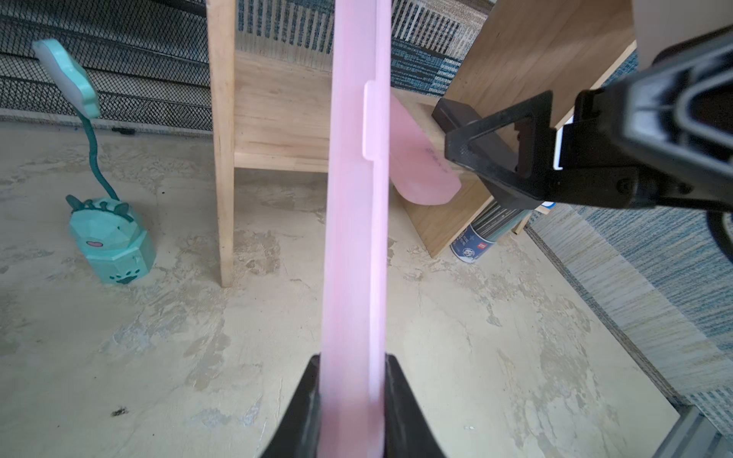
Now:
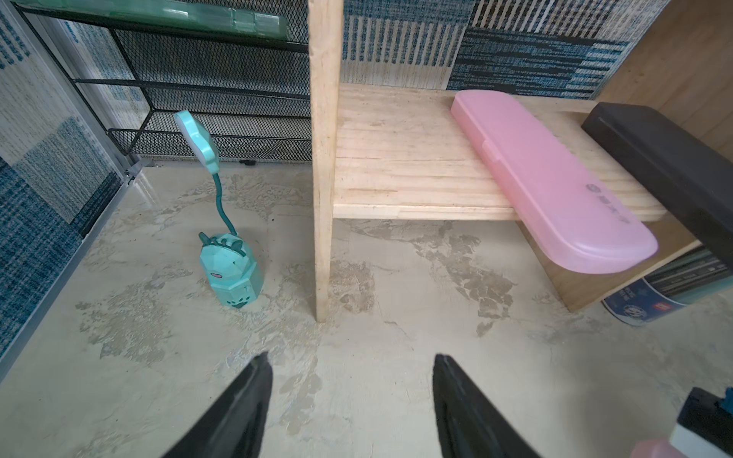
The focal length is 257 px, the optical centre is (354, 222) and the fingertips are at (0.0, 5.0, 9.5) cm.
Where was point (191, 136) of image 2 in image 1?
[62, 69]
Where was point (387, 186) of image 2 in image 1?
[284, 141]
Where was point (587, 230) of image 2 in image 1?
[422, 175]
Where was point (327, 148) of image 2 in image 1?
[227, 94]
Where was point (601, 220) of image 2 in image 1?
[432, 170]
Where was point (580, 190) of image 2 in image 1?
[421, 151]
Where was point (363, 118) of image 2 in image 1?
[261, 85]
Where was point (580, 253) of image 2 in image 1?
[417, 191]
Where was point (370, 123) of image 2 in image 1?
[268, 90]
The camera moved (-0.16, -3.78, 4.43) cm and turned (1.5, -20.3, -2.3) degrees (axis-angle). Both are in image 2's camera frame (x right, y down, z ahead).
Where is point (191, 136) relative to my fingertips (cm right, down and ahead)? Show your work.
Match in image 1: (62, 69)
Lens distortion: small
With the camera's turn undone = (62, 69) rotated by (-1.5, 20.3, 2.3) degrees = (222, 107)
Parallax in x = 222 - 191 = 31 px
Pixels from centre = 222 - 354 = -132 px
Depth = (focal length × move right - pixels from centre × move ahead) / parallax = (257 × (-0.16) - (-132) × 4.43) / 31 = (-41.12 - (-584.76)) / 31 = 543.64 / 31 = 17.5 cm
Right of the camera ≈ -11.1 cm
Down from the camera ≈ -5.5 cm
From the fingertips = (right, down, depth) - fingertips = (-11.1, -5.5, 17.5) - (0.0, 5.0, 9.5) = (-11.1, -10.5, 8.0) cm
Would closing now pinch that exact spot? no
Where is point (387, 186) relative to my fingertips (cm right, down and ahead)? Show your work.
Match in image 1: (284, 141)
Lens distortion: small, but non-square pixels can throw off triangulation
Estimated depth ≈ 20.6 cm
Right of the camera = (x - centre x) × depth / focal length = (387 - 354) × 20.6 / 257 = 2.6 cm
Down from the camera = (y - centre y) × depth / focal length = (186 - 222) × 20.6 / 257 = -2.9 cm
From the fingertips = (right, down, depth) - fingertips = (2.6, -2.9, 20.6) - (0.0, 5.0, 9.5) = (2.6, -7.9, 11.1) cm
Would closing now pinch that exact spot? no
